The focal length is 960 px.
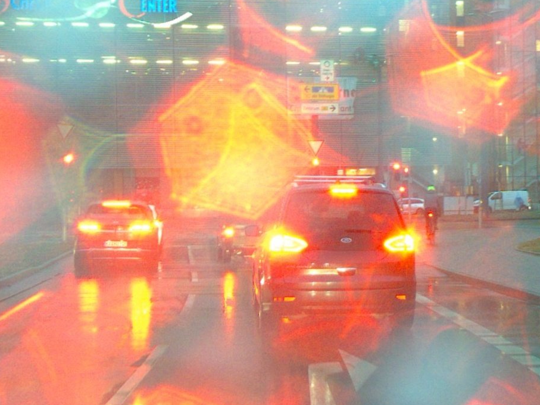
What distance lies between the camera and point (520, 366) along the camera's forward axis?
9.00 meters

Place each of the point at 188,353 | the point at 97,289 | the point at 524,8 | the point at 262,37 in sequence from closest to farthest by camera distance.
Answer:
the point at 188,353 → the point at 524,8 → the point at 97,289 → the point at 262,37

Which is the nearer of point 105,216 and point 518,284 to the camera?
point 518,284

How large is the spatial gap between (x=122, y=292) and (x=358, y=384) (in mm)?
13135

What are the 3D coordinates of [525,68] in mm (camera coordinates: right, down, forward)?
(4521, -2280, 16685)

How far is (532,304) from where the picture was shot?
55.2ft

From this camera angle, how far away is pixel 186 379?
8756 mm

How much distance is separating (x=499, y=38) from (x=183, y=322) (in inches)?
350

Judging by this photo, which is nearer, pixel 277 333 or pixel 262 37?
pixel 277 333

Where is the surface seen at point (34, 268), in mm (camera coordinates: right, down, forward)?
(-5273, 1430, 22638)

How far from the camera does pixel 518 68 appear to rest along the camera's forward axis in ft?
54.9

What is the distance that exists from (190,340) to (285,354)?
1039 mm

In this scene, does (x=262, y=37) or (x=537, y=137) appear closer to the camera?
(x=537, y=137)

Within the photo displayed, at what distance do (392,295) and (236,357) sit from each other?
1825 millimetres

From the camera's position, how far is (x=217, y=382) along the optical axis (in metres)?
10.4

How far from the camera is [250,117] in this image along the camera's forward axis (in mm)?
40510

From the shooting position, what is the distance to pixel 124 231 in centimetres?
2289

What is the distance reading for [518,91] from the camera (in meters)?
16.9

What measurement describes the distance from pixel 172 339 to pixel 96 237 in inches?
483

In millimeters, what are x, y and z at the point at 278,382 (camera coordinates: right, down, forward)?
(93, 1839, 10425)

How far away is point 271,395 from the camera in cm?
1043

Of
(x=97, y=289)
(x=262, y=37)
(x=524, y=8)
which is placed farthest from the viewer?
(x=262, y=37)

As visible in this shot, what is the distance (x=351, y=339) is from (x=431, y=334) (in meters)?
0.90
